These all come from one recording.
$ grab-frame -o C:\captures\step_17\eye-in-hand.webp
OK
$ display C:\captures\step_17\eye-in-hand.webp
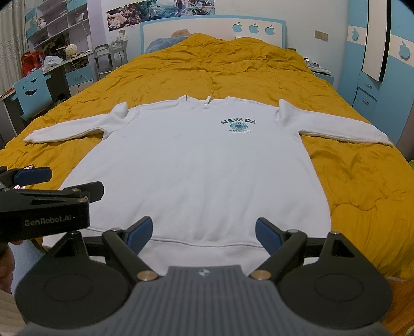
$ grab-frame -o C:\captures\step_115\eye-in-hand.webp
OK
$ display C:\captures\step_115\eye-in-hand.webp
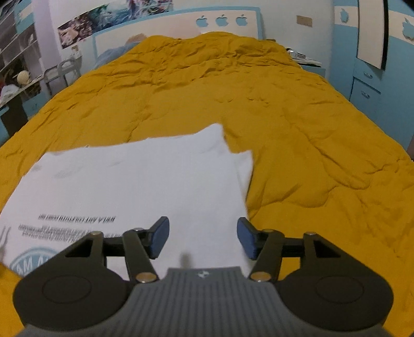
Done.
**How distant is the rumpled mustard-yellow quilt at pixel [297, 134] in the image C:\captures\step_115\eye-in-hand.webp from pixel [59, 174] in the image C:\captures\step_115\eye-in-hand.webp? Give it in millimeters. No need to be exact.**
A string stretched from pixel [59, 174] in the image C:\captures\step_115\eye-in-hand.webp to the rumpled mustard-yellow quilt at pixel [297, 134] in the image C:\captures\step_115\eye-in-hand.webp would measure 501 mm.

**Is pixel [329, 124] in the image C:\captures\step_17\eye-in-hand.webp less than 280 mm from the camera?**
no

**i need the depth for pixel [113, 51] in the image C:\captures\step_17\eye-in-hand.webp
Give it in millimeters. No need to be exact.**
By my estimate, pixel [113, 51] in the image C:\captures\step_17\eye-in-hand.webp is 1579 mm from the camera.

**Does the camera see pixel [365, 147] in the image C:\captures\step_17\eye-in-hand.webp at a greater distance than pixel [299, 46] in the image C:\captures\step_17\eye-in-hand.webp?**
no

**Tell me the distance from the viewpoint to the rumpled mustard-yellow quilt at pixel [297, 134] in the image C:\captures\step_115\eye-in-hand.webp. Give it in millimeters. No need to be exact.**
The distance between the lens and the rumpled mustard-yellow quilt at pixel [297, 134] in the image C:\captures\step_115\eye-in-hand.webp is 342 mm.

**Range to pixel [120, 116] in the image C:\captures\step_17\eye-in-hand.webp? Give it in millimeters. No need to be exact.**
The estimated depth of pixel [120, 116] in the image C:\captures\step_17\eye-in-hand.webp from the camera is 583 mm.

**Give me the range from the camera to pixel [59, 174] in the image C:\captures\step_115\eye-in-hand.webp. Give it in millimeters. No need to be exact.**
Along the camera's viewing axis, pixel [59, 174] in the image C:\captures\step_115\eye-in-hand.webp is 333 mm out.

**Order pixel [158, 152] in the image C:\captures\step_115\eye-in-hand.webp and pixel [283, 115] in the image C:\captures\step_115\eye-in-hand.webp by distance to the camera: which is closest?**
Between pixel [158, 152] in the image C:\captures\step_115\eye-in-hand.webp and pixel [283, 115] in the image C:\captures\step_115\eye-in-hand.webp, the one that comes first in depth is pixel [158, 152] in the image C:\captures\step_115\eye-in-hand.webp.

